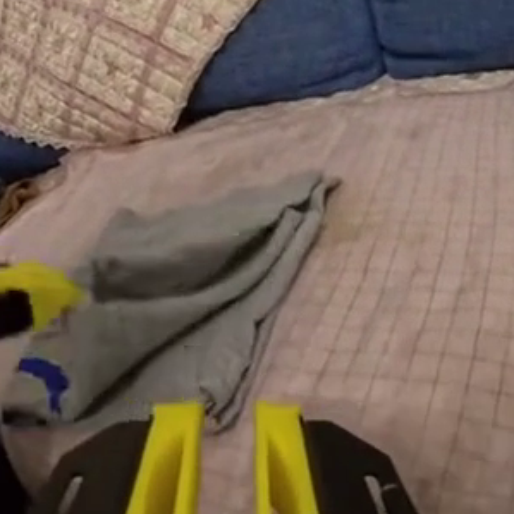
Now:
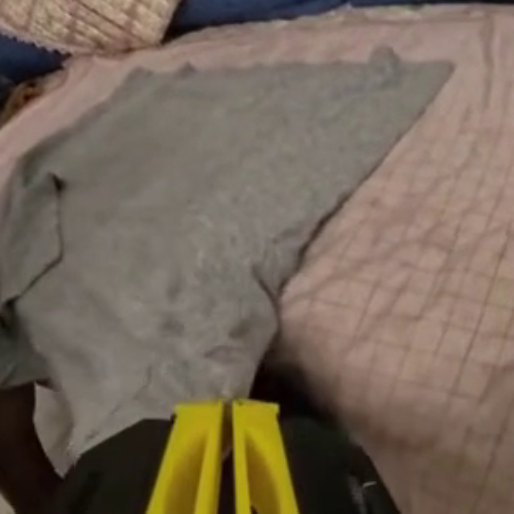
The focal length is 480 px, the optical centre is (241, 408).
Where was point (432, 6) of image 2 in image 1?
[491, 73]
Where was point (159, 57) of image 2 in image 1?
[178, 148]
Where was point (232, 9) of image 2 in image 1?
[257, 88]
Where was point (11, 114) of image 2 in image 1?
[5, 218]
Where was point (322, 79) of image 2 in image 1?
[422, 166]
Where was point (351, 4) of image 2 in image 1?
[392, 75]
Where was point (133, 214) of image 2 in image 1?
[227, 361]
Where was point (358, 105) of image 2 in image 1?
[492, 200]
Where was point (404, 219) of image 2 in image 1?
out of view
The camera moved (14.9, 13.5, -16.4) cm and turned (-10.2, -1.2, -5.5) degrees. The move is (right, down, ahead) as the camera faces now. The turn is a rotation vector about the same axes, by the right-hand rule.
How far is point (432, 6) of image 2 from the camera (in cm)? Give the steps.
In image 1: (491, 73)
Lens distortion: too large to triangulate
Depth ≈ 74.0 cm
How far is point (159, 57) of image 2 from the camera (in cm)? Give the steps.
In image 1: (178, 148)
Lens distortion: too large to triangulate
Depth ≈ 99.5 cm
